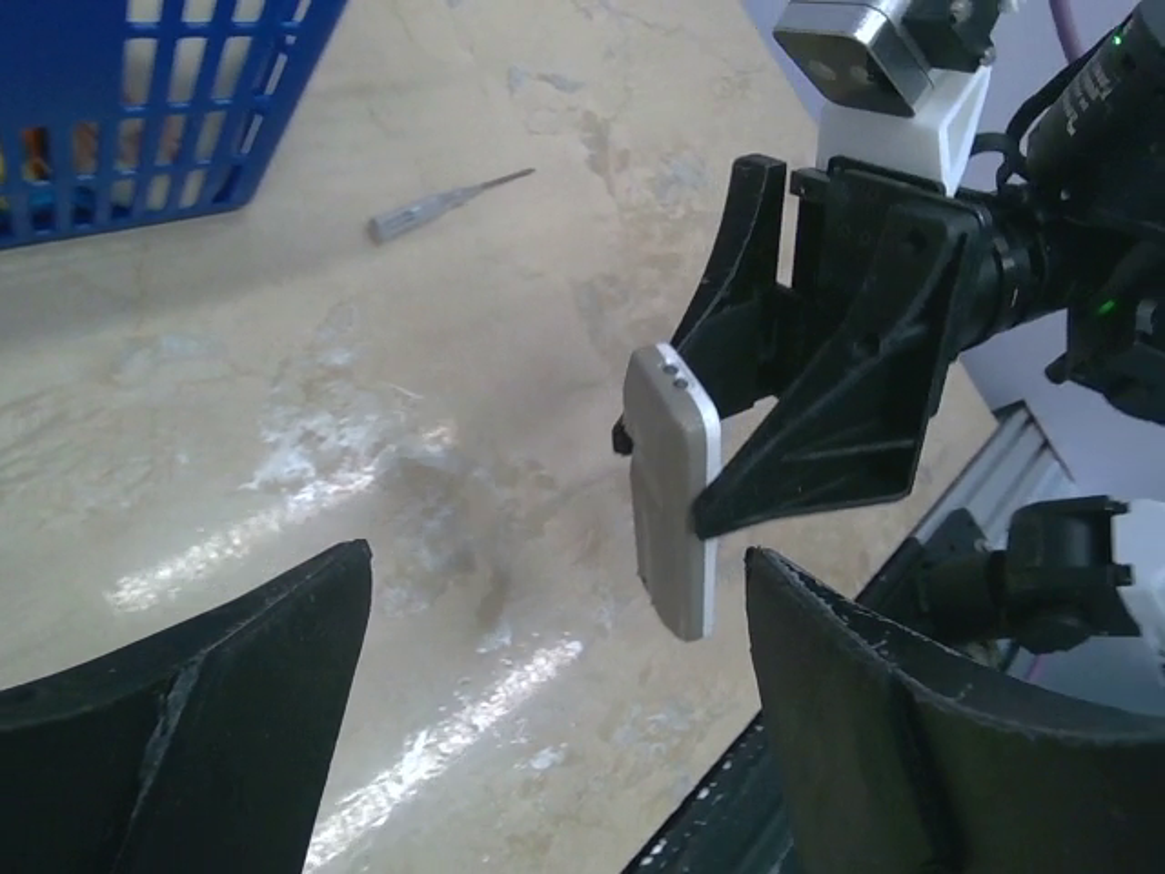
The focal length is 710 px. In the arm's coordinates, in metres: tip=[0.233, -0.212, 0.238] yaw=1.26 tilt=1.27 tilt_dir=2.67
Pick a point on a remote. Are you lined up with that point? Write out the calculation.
Remote: at (670, 492)
Spot straight below the gripper: (354, 658)
Offset right in the picture ≈ 0.070 m
Offset up in the picture ≈ 0.043 m
Picture right, in the arm's axes = (cos(yaw), sin(yaw)) = (cos(1.26), sin(1.26)) = (0.306, 0.952)
Picture up, in the arm's axes = (-sin(yaw), cos(yaw)) = (-0.952, 0.306)
Move = offset right * picture right + offset up * picture up = 0.070 * (0.306, 0.952) + 0.043 * (-0.952, 0.306) = (-0.020, 0.080) m
New position = tip + move = (0.233, -0.212) + (-0.020, 0.080) = (0.213, -0.132) m
Length of the move = sqrt((-0.020)^2 + 0.080^2) = 0.082 m
Lined up (within 0.02 m)? 0.082 >= 0.02, so no
